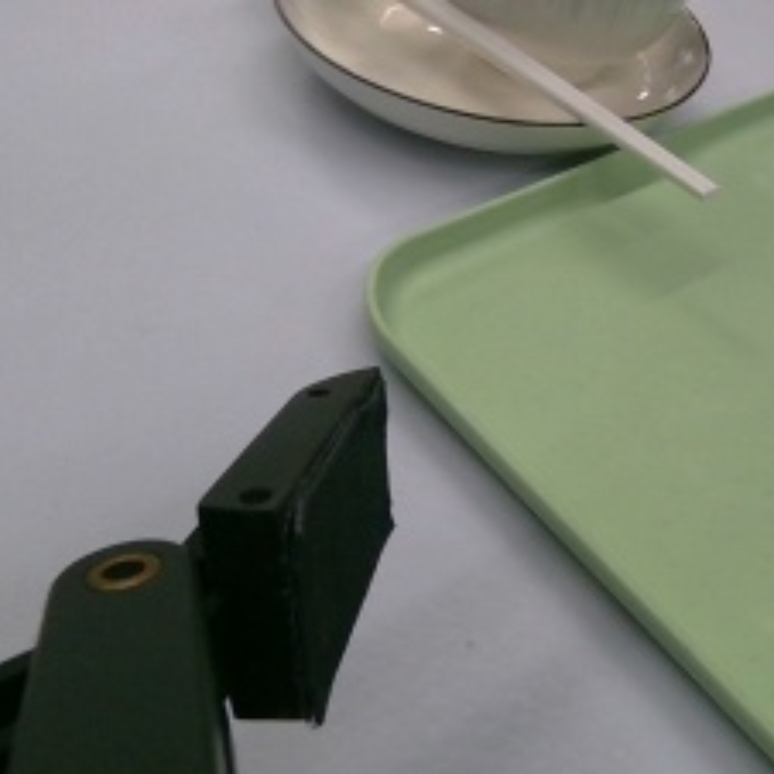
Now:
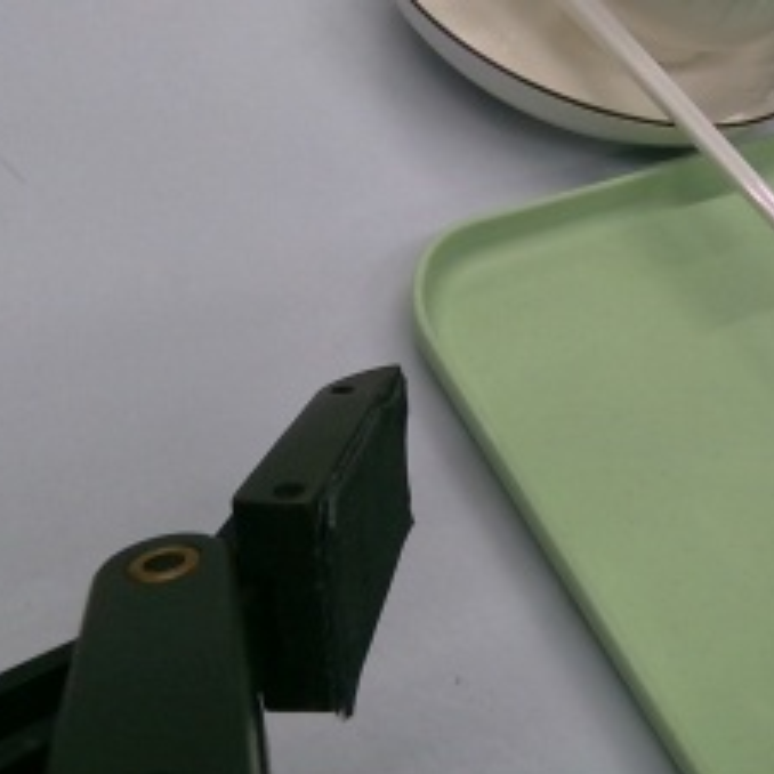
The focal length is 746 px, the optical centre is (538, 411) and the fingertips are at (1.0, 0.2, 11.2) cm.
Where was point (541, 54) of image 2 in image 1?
[455, 93]
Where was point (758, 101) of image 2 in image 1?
[660, 97]
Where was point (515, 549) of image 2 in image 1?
[505, 516]
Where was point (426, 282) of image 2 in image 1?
[378, 294]
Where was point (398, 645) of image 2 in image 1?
[403, 619]
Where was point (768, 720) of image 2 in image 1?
out of view
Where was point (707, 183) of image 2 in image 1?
[627, 177]
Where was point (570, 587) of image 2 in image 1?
[568, 542]
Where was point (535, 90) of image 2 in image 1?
[449, 113]
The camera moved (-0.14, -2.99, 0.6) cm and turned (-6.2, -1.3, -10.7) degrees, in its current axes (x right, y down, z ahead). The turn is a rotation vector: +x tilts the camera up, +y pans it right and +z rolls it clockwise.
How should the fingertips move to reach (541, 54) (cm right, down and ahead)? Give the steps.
Match in image 1: (455, 93)
Lens distortion: small
Without the rotation = (455, 93) rotated by (6.2, 1.3, 10.7) degrees = (539, -16)
Disparity in y = -16 − 54 = -70 px
Pixels from centre = -16 − 411 = -427 px
Depth = (focal length × move down − pixels from centre × move ahead) ÷ disparity = (746 × (-2.99) − (-427) × 0.6) ÷ (-70) = (-2230.54 − (-256.2)) ÷ (-70) = -1974.34 ÷ (-70) = 28.2 cm
Right of the camera = (x − centre x) × depth ÷ focal length = (541 − 538) × 28.2 ÷ 746 = 0.1 cm
Down from the camera = (y − centre y) × depth ÷ focal length = (54 − 411) × 28.2 ÷ 746 = -13.5 cm
From the fingertips = (right, down, depth) − fingertips = (0.1, -13.5, 28.2) − (1.0, 0.2, 11.2) = (-0.9, -13.7, 17.0) cm
Between the fingers? no
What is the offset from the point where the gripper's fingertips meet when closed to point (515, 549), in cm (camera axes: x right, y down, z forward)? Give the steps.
Match in image 1: (505, 516)
Lens distortion: small
Without the rotation = (505, 516) rotated by (6.2, 1.3, 10.7) degrees = (511, 429)
Disparity in y = 429 − 549 = -120 px
Pixels from centre = 429 − 411 = 18 px
Depth = (focal length × move down − pixels from centre × move ahead) ÷ disparity = (746 × (-2.99) − 18 × 0.6) ÷ (-120) = (-2230.54 − 10.8) ÷ (-120) = -2241.34 ÷ (-120) = 18.7 cm
Right of the camera = (x − centre x) × depth ÷ focal length = (515 − 538) × 18.7 ÷ 746 = -0.6 cm
Down from the camera = (y − centre y) × depth ÷ focal length = (549 − 411) × 18.7 ÷ 746 = 3.5 cm
From the fingertips = (right, down, depth) − fingertips = (-0.6, 3.5, 18.7) − (1.0, 0.2, 11.2) = (-1.6, 3.3, 7.5) cm
Between the fingers? no
